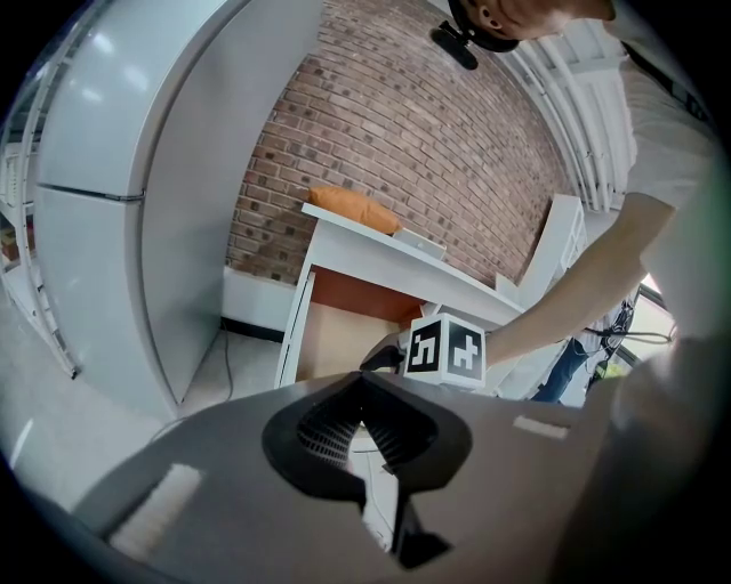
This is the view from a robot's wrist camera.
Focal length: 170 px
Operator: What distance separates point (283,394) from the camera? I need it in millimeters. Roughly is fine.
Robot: About 75 millimeters.
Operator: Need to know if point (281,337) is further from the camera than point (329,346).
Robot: Yes.
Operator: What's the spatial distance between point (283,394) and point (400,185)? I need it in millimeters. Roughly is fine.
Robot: About 937 millimeters.
